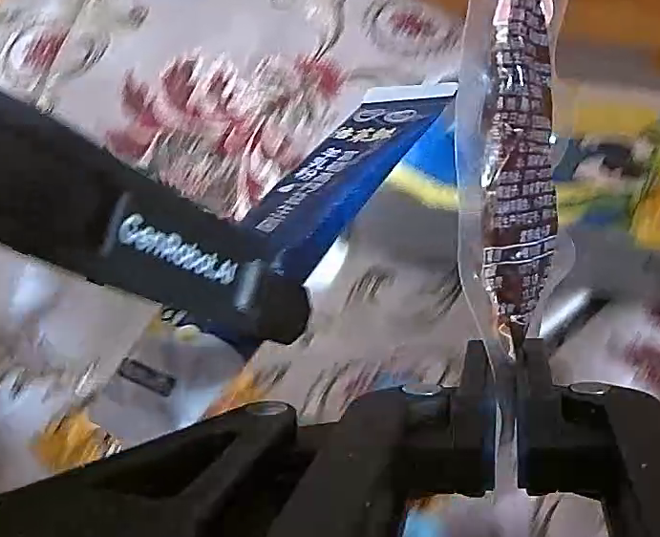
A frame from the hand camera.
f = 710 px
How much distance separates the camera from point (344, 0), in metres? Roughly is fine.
0.48 m
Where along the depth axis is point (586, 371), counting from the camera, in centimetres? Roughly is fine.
28 cm
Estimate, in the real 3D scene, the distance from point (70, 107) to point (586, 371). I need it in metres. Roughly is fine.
0.32 m
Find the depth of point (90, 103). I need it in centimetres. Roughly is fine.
41 cm
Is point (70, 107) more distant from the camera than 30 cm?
yes
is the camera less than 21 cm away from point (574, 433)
yes
